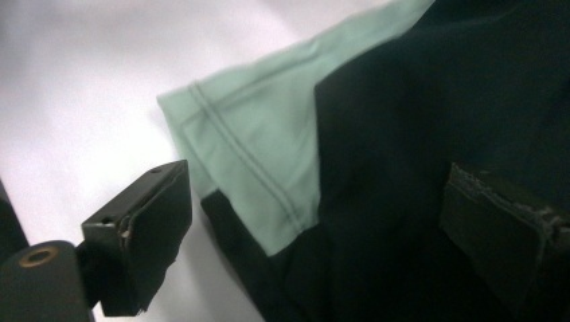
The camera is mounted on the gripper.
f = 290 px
Is the green hemmed panel at (262, 154) out past 20 cm from the camera? -> no
what depth is point (108, 85) at
[cm] -> approx. 12.8 cm
What distance separates point (199, 93) from the camera (cm)? -> approx. 12.6 cm
